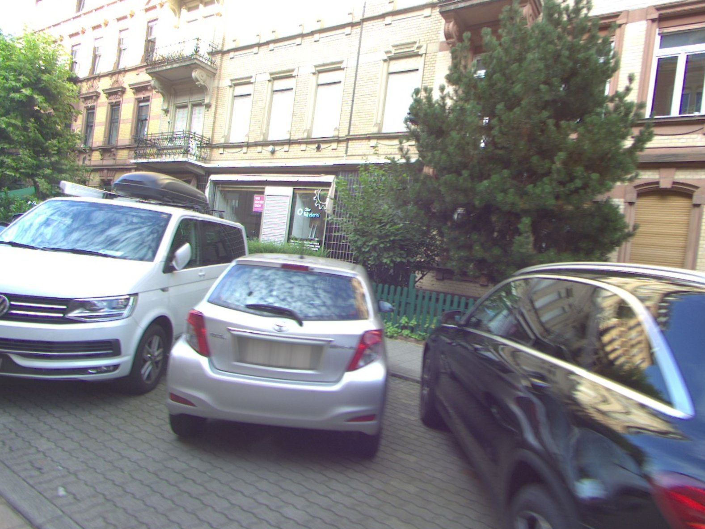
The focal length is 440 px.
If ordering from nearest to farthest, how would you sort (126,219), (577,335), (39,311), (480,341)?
1. (577,335)
2. (480,341)
3. (39,311)
4. (126,219)

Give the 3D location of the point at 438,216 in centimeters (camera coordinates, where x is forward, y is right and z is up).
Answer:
(887, 174, 94)

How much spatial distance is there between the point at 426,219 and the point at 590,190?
2854 mm

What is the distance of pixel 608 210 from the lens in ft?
23.3

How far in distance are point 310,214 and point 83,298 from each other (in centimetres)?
1241

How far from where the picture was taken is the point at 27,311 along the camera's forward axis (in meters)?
3.90

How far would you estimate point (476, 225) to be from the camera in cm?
835

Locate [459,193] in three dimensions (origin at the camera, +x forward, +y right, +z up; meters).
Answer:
(7.72, 1.89, 1.20)

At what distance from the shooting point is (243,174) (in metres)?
16.7

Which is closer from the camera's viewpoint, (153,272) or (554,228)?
(153,272)

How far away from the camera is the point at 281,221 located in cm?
1572

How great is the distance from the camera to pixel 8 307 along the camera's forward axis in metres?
3.68

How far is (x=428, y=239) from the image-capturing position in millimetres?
10239

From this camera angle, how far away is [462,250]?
863 cm

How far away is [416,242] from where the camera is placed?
32.6 ft

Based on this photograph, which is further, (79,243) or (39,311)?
(79,243)

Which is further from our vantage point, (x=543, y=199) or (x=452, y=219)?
(x=452, y=219)

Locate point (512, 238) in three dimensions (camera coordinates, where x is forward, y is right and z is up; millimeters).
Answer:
(8284, 3070, 481)

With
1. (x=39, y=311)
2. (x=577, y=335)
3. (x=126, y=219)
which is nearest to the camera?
(x=577, y=335)

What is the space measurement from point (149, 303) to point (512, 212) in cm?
577

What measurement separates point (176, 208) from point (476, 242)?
5099 millimetres

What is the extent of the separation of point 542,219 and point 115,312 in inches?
274

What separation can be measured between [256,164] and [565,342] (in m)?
15.2
